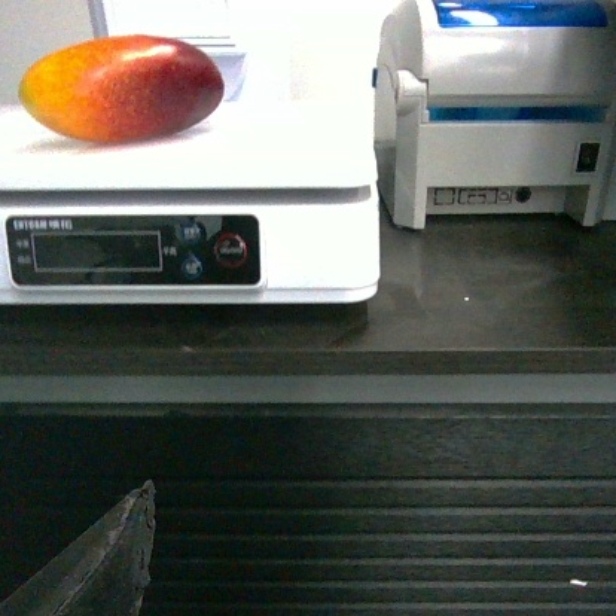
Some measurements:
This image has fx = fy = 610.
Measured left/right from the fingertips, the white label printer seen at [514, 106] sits 11.4 centimetres to the right.
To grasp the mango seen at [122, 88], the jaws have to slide left.
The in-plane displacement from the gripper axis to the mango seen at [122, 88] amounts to 13.5 centimetres to the left and 3.8 centimetres up.
